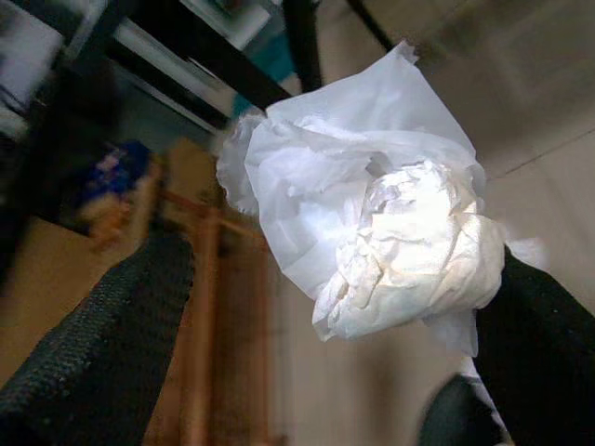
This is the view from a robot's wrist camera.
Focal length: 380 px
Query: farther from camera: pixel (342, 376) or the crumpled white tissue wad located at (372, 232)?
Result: Pixel (342, 376) is the more distant one.
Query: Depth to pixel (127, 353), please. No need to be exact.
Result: Its depth is about 7 cm.
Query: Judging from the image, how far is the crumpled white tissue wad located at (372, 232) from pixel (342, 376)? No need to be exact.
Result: Best guess: 83 cm.
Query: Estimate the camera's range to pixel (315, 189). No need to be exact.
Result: Looks like 9 cm.
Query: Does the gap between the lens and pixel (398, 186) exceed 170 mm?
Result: No
